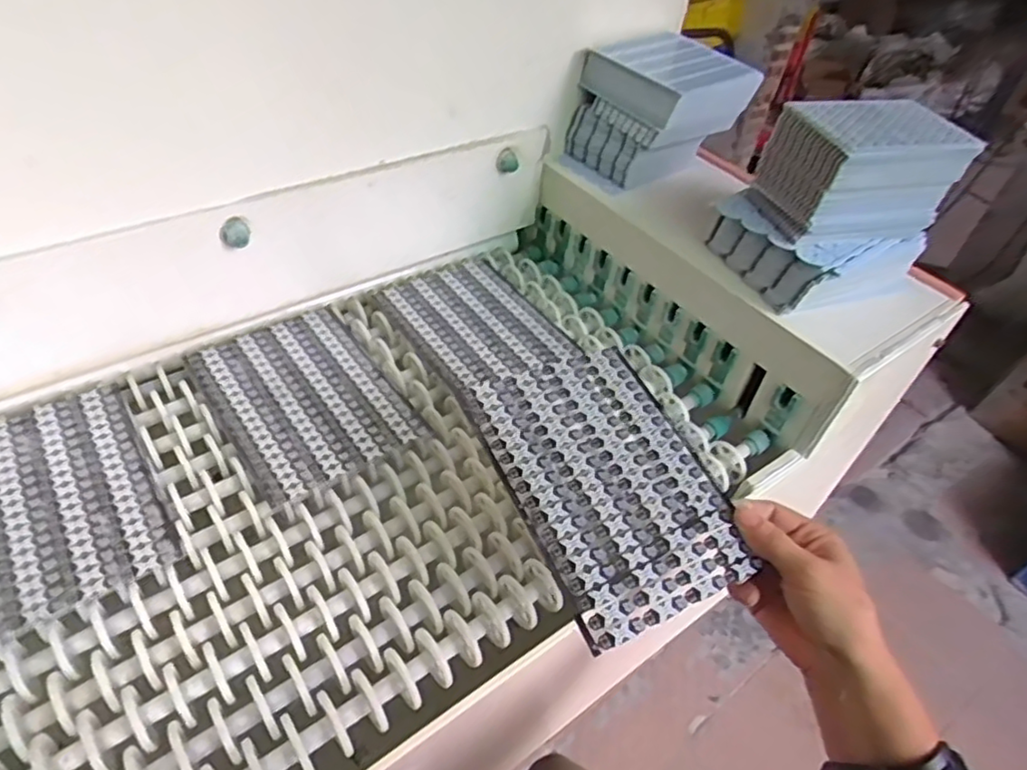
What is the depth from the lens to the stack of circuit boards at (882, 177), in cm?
53.3
